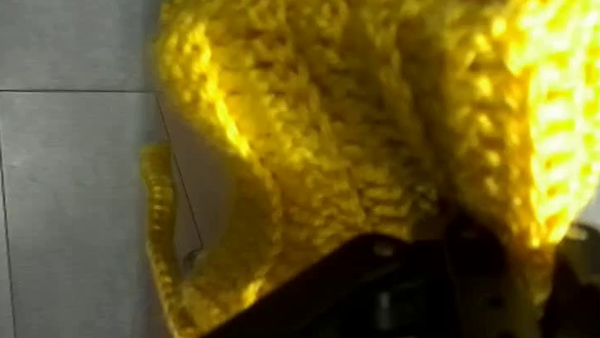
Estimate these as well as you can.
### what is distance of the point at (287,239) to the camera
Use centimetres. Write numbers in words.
Fifteen centimetres

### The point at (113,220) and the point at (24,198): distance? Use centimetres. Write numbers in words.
Fifteen centimetres

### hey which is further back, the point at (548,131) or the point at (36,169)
The point at (36,169)

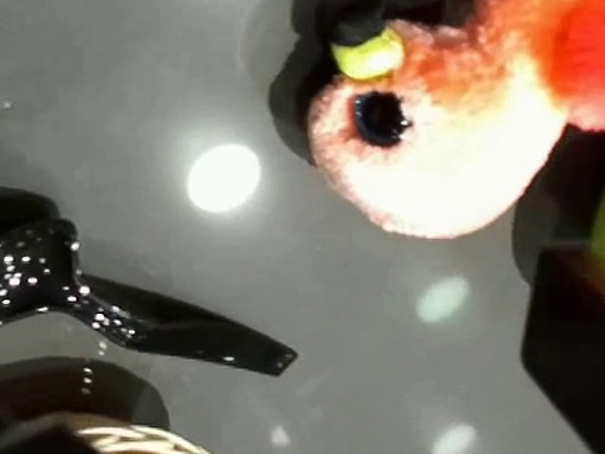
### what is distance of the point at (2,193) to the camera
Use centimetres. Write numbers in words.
Thirty-six centimetres

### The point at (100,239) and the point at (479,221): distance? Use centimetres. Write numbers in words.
Fourteen centimetres

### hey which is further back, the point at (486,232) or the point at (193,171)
The point at (486,232)

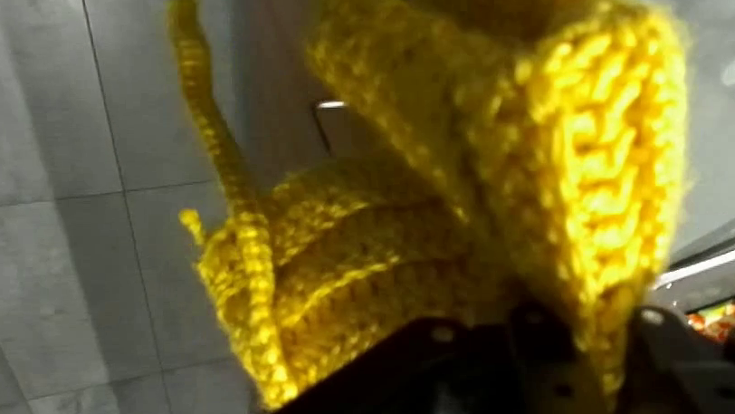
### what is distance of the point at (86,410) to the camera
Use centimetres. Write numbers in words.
One hundred sixty-nine centimetres

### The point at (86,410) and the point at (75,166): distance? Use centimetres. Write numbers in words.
Seventy-five centimetres

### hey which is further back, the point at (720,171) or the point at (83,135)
The point at (83,135)

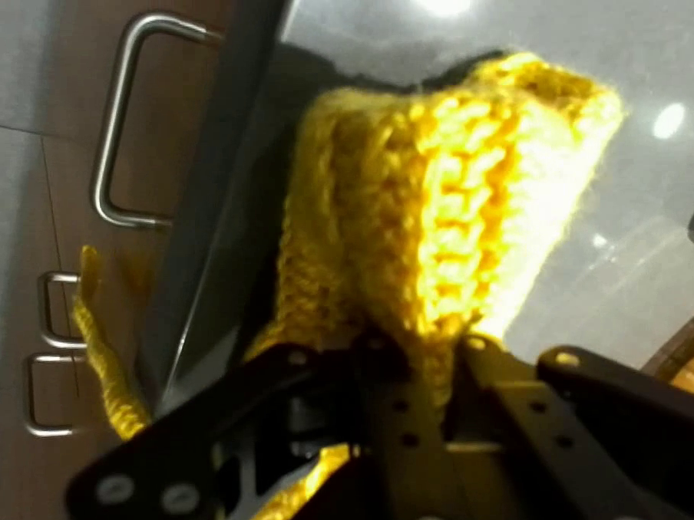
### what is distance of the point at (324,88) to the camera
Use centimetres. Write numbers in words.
Eighteen centimetres

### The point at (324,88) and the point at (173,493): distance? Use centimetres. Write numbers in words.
Thirteen centimetres

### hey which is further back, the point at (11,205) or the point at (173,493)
The point at (11,205)

